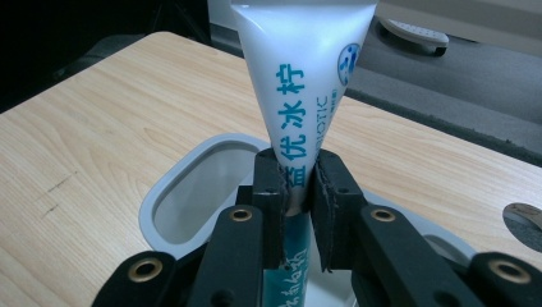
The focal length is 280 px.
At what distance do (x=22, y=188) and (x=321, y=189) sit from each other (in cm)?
31.3

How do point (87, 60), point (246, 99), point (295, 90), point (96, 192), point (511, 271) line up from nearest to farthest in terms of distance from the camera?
point (511, 271) < point (295, 90) < point (96, 192) < point (246, 99) < point (87, 60)

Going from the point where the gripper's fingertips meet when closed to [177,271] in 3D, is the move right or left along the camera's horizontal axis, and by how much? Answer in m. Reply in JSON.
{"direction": "left", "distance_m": 0.029}

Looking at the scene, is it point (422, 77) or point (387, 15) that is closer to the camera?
point (387, 15)

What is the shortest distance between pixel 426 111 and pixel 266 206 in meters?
1.392

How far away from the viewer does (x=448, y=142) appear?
0.318 meters

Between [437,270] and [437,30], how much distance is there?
4.289 feet

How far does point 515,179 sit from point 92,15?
5.395 feet

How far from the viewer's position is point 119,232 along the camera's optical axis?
0.240 metres

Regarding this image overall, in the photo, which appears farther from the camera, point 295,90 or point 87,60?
point 87,60

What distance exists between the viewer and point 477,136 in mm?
1165

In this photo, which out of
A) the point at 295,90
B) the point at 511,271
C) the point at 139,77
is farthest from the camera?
the point at 139,77

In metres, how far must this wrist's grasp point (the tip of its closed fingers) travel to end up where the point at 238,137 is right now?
0.059

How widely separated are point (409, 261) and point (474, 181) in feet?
0.966

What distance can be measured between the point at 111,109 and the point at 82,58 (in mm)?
1357

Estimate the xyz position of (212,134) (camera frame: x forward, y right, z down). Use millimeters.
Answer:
(316, -65, -21)

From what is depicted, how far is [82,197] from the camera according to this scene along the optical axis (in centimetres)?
26.1

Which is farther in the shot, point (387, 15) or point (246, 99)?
point (387, 15)

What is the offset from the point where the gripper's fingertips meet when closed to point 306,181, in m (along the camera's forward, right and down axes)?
(-0.020, 0.003, 0.003)

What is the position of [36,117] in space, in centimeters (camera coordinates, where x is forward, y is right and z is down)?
(32.9, -27.9, -4.3)

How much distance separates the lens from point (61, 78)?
1.331 m

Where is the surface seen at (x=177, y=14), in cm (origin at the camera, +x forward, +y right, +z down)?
(129.0, -43.6, -64.7)

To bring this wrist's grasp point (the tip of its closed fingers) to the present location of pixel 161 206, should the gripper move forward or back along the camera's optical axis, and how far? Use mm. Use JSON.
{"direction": "forward", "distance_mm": 27}

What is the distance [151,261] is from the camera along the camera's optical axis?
59mm

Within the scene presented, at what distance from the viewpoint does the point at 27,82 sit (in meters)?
1.208

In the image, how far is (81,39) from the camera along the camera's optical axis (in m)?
1.319

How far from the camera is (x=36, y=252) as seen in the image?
227 mm
